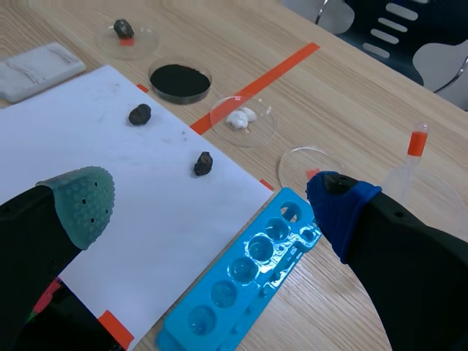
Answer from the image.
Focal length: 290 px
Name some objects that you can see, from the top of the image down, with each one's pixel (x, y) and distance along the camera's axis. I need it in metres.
black rock: [123, 30], 0.431 m
black chair: [391, 32], 1.061 m
clear petri dish: [145, 42], 0.447 m
petri dish with black powder: [178, 80], 0.411 m
black rock: [141, 114], 0.347 m
white stone: [251, 115], 0.392 m
white stone: [238, 119], 0.377 m
clear petri dish: [257, 133], 0.387 m
plastic tube with orange cap: [419, 137], 0.249 m
black rock: [204, 164], 0.323 m
clear petri dish: [296, 166], 0.369 m
clear petri dish: [430, 198], 0.384 m
white paper sheet: [180, 200], 0.313 m
blue test tube rack: [218, 312], 0.191 m

